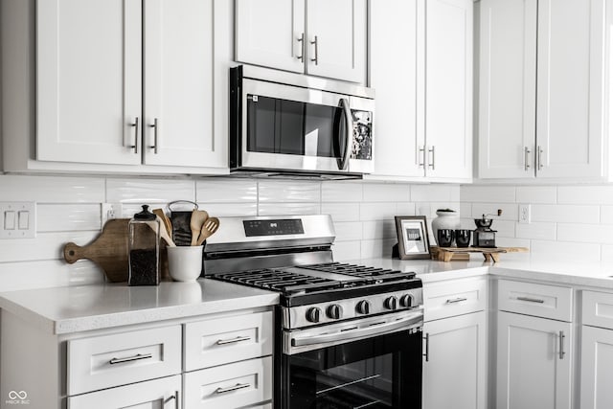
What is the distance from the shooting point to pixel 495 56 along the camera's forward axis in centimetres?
333

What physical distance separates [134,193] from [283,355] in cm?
92

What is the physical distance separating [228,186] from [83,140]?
2.73 feet

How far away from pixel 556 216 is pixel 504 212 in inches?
12.5

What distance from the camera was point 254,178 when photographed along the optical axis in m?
2.79

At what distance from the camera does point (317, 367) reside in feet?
7.07

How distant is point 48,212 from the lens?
227 cm

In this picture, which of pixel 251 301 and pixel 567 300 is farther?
pixel 567 300

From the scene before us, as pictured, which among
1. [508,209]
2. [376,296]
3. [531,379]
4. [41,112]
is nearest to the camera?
[41,112]

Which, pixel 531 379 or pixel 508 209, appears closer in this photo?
pixel 531 379

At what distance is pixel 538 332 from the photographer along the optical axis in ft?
9.30

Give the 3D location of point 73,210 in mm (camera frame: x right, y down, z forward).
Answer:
(-891, 22, 2320)

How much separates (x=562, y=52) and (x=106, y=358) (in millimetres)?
2553

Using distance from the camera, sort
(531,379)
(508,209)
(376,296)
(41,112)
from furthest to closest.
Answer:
(508,209), (531,379), (376,296), (41,112)

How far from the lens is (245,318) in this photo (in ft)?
6.70

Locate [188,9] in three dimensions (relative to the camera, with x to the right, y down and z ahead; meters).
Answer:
(-0.44, -0.72, 2.25)

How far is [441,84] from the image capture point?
321 centimetres

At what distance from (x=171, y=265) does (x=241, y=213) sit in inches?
20.0

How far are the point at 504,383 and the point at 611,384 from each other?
0.54 m

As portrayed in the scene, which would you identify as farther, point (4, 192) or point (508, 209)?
point (508, 209)

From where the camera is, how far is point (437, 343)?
2807 mm

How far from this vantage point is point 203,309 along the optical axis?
1.92 m

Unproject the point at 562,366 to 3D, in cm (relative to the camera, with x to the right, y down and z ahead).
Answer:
(116, 73, 275)
